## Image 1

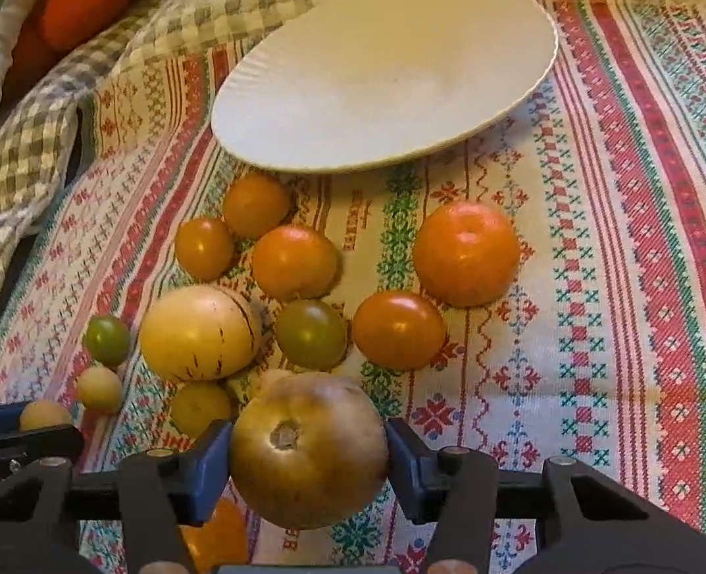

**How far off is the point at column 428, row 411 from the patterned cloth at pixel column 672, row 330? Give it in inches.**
4.4

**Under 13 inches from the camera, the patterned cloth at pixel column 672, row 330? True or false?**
true

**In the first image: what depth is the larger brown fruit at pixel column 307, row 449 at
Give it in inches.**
4.5

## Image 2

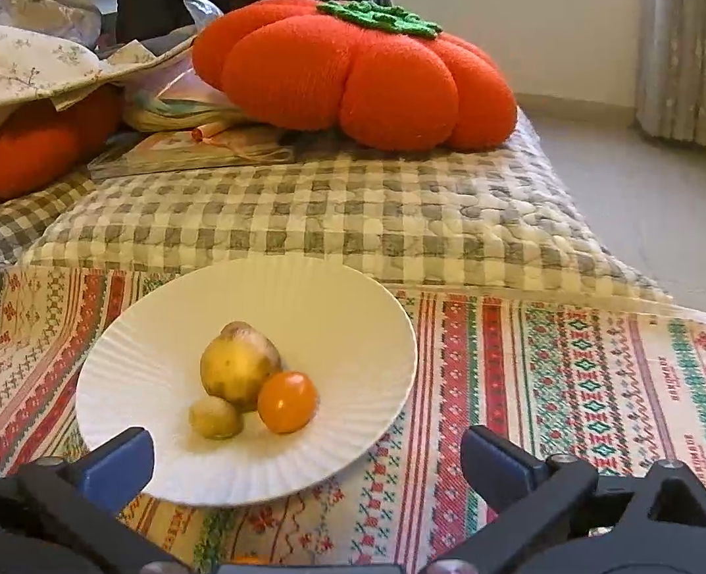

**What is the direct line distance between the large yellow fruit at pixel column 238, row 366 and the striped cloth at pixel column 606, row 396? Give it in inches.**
9.7

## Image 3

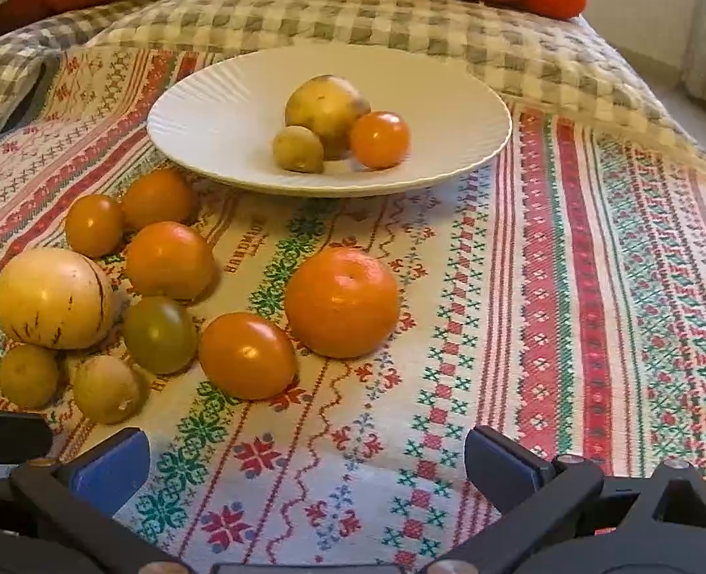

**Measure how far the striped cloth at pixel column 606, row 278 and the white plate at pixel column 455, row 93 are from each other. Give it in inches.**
6.1

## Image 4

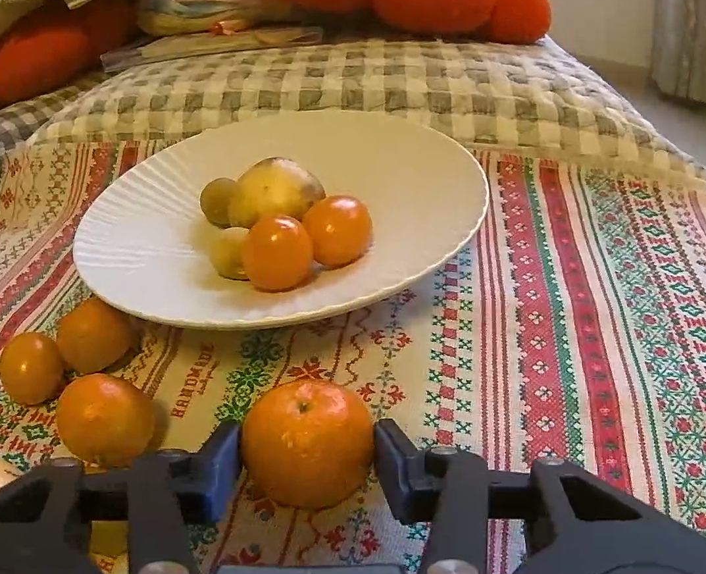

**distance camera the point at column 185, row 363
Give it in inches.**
8.3

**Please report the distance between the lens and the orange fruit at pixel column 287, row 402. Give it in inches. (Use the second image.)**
10.5

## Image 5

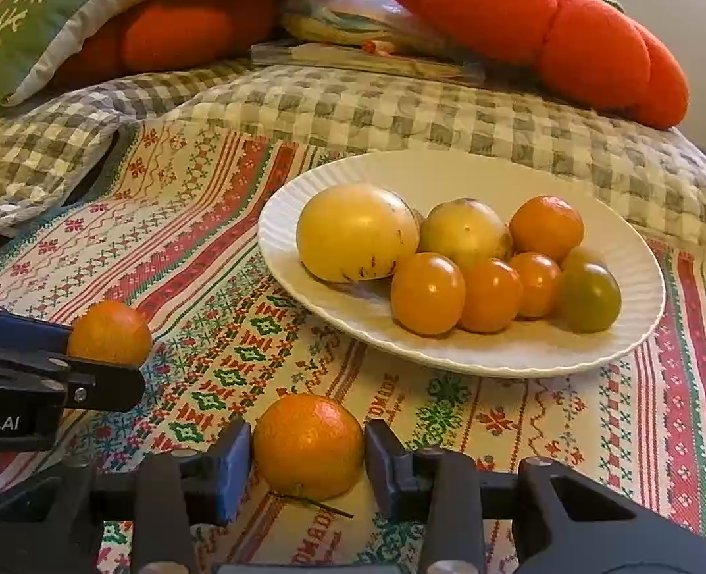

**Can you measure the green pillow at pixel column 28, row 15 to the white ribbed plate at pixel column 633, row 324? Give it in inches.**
22.4

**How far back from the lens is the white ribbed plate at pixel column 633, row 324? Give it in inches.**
7.6

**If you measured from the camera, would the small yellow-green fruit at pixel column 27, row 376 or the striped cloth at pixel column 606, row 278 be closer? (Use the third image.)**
small yellow-green fruit

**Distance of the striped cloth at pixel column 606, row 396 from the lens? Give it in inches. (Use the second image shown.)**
11.8

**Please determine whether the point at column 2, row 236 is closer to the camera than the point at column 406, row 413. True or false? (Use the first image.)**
false

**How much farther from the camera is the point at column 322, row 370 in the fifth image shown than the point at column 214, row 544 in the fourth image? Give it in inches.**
3.0

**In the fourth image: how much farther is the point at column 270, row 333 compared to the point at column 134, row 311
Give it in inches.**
1.9

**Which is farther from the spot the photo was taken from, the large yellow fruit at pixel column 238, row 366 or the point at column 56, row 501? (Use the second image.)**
large yellow fruit at pixel column 238, row 366

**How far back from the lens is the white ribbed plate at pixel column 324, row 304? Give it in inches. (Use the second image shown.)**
13.7

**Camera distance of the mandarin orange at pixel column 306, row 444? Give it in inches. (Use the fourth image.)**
4.8

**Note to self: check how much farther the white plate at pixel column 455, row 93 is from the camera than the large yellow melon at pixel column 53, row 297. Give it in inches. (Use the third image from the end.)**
5.8

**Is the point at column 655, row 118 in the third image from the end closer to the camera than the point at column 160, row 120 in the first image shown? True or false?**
true

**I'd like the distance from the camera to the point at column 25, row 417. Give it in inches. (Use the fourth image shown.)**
7.4

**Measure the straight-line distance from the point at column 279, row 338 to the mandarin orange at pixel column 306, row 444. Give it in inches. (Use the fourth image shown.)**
3.9

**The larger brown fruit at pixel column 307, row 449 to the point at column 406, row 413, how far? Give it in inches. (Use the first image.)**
3.3

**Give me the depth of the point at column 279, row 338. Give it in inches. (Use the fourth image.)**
8.6

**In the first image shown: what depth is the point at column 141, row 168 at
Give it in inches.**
14.8

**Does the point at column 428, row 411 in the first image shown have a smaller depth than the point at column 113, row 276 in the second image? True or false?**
true

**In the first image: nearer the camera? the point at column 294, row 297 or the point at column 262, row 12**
point at column 294, row 297

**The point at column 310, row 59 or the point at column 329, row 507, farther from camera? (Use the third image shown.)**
point at column 310, row 59

